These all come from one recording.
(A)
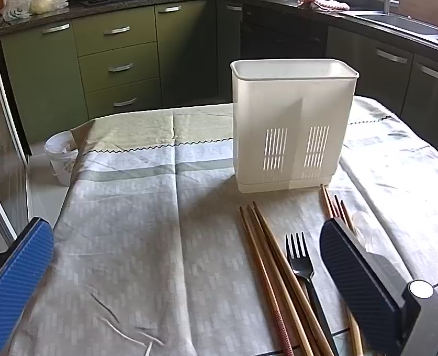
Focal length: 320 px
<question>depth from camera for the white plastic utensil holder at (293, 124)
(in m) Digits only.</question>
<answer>0.356</answer>
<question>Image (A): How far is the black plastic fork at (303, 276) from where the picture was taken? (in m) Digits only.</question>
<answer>0.312</answer>
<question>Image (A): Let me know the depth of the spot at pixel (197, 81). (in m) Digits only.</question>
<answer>2.017</answer>
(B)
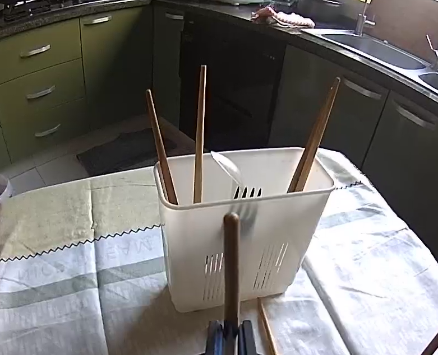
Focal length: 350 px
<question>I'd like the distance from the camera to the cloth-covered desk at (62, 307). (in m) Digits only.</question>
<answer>0.333</answer>
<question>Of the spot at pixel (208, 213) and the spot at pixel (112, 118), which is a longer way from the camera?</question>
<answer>spot at pixel (112, 118)</answer>
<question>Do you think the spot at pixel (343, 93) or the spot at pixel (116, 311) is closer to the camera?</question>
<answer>spot at pixel (116, 311)</answer>
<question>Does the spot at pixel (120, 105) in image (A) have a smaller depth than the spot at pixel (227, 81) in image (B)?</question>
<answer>no</answer>
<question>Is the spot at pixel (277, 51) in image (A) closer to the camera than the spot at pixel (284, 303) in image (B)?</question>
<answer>no</answer>
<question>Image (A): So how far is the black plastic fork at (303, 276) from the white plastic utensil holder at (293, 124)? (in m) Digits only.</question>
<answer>0.166</answer>
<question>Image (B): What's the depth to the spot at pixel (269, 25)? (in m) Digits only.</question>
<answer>1.144</answer>
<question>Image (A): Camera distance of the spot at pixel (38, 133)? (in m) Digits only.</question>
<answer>1.653</answer>
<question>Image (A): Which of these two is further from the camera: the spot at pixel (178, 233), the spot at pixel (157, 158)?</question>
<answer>spot at pixel (157, 158)</answer>
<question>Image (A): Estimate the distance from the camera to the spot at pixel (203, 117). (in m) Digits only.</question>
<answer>0.581</answer>
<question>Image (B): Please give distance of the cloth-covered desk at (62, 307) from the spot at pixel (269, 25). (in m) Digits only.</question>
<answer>1.119</answer>
